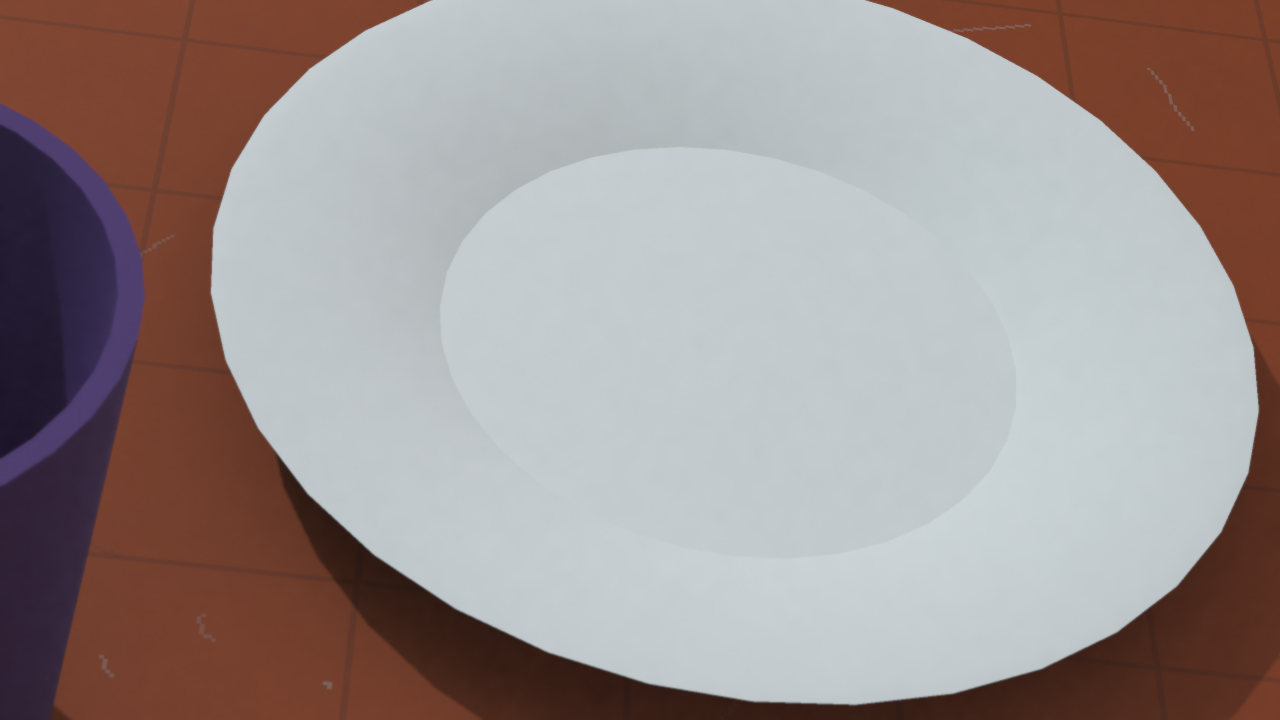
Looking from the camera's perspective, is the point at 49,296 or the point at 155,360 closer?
the point at 49,296

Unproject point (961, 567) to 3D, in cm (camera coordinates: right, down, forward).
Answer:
(4.6, 3.0, 42.1)

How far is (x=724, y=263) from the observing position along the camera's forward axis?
0.469 m

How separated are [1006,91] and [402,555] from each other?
0.503 feet

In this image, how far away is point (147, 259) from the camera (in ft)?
1.496

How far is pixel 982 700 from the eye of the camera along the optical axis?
16.41 inches

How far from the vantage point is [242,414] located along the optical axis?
0.435 m

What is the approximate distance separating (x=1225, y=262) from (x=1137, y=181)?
0.024 m

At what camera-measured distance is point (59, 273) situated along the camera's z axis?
348 millimetres

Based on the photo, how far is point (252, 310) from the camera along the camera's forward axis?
431 millimetres

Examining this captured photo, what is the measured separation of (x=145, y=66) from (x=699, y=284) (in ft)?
0.337

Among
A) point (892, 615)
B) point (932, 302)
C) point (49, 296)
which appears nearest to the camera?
point (49, 296)

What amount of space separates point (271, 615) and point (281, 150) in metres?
0.084

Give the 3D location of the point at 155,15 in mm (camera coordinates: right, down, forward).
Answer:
(-83, -59, 499)

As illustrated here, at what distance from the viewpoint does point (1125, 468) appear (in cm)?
43.8

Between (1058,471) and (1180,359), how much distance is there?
3.2 centimetres

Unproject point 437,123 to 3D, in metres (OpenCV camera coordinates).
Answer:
(-0.033, -0.038, 0.473)

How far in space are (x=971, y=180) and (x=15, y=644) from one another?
20.7 centimetres

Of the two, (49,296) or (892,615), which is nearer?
(49,296)

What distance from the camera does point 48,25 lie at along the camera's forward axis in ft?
1.618

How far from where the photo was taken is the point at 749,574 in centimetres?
41.8

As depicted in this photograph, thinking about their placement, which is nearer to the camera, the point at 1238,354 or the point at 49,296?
the point at 49,296

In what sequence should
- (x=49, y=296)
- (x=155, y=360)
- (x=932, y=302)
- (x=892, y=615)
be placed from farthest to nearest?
(x=932, y=302), (x=155, y=360), (x=892, y=615), (x=49, y=296)
